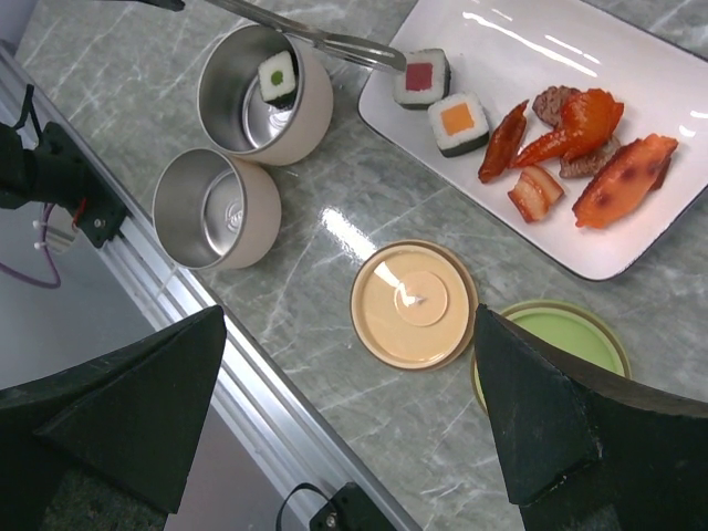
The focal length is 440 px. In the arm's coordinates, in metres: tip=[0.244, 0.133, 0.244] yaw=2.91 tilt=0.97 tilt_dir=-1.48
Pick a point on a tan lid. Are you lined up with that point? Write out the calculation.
Tan lid: pixel (412, 304)
Where the gripper would land, going straight down: (477, 291)
Offset right in the image ≈ -0.055 m
Offset up in the image ≈ -0.012 m
Image right, in the arm's axes = (cos(yaw), sin(yaw)) = (cos(2.91), sin(2.91)) = (-0.973, 0.230)
Image up, in the arm's axes = (-sin(yaw), cos(yaw)) = (-0.230, -0.973)
Move = offset right * image right + offset up * image up = -0.055 * (-0.973, 0.230) + (-0.012) * (-0.230, -0.973) = (0.056, -0.001) m
Goal = tip + move = (0.244, 0.133) + (0.056, -0.001) = (0.300, 0.132) m
Length of the move = sqrt(0.056^2 + (-0.001)^2) = 0.056 m
Lined up (within 0.02 m)? 0.056 >= 0.02, so no
